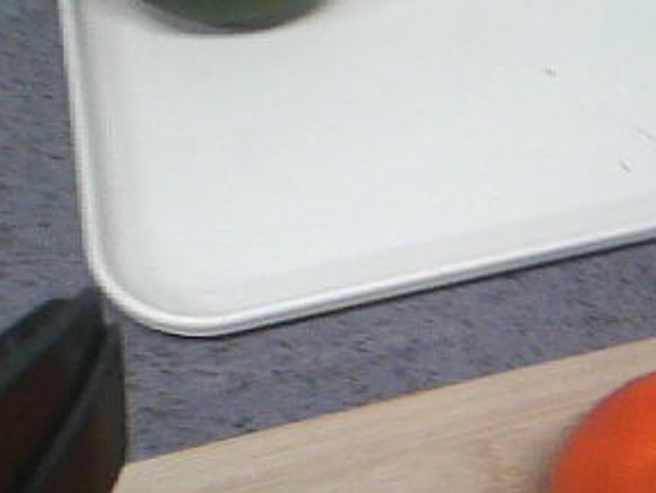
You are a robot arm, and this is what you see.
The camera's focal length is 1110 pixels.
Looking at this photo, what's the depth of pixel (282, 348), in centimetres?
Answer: Approximately 33 centimetres.
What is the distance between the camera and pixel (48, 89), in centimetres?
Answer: About 38 centimetres from the camera.
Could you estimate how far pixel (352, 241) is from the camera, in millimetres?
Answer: Somewhere near 346 millimetres.
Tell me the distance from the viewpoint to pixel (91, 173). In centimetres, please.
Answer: It's about 35 centimetres away.
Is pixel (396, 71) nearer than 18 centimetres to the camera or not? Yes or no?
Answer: No
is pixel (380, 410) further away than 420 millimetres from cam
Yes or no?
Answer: No
